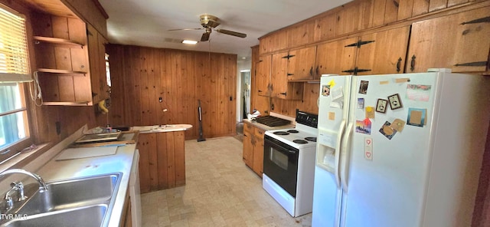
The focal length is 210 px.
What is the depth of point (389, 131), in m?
1.385
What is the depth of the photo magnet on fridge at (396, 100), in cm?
134.4
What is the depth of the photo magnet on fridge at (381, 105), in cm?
142.0
